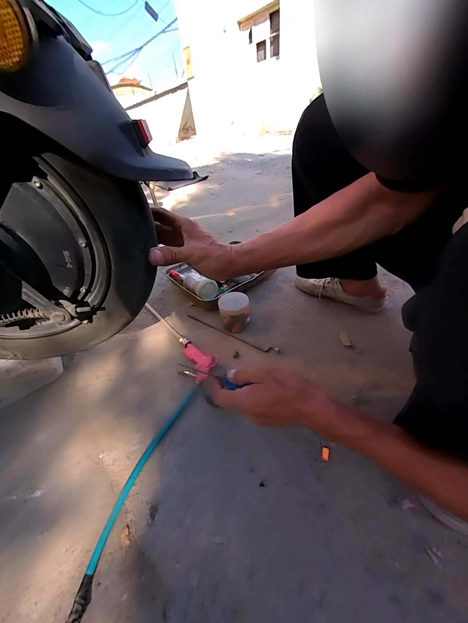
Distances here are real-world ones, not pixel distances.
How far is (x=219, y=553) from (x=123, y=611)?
125mm

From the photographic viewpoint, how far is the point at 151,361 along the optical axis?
591 millimetres

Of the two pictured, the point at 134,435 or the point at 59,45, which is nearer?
the point at 59,45

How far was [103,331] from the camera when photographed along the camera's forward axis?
0.35 m

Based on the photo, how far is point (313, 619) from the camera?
26.5cm

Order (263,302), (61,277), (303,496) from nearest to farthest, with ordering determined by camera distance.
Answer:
(61,277), (303,496), (263,302)

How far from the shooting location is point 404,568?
0.963 feet

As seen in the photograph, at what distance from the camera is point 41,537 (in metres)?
0.34

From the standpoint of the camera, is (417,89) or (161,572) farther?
(161,572)

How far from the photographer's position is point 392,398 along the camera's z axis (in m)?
0.46

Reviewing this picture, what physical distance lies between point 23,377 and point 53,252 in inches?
16.39

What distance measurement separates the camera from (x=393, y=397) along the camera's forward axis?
45.8 cm

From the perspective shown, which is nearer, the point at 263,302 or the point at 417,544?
the point at 417,544

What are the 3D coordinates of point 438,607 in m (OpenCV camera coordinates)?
(0.231, 0.336, 0.267)

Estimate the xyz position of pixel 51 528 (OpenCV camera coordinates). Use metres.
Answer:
(-0.272, 0.323, 0.350)

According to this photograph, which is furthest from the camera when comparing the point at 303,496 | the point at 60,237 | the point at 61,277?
the point at 303,496

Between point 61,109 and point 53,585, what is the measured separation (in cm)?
53.7

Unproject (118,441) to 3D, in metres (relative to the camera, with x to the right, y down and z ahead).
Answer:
(-0.218, 0.244, 0.443)

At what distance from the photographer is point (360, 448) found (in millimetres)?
257

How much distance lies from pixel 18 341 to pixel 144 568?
35.2 centimetres

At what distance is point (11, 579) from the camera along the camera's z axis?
0.31 m

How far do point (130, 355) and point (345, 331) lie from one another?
1.830 ft

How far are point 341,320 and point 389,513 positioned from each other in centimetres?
40.9
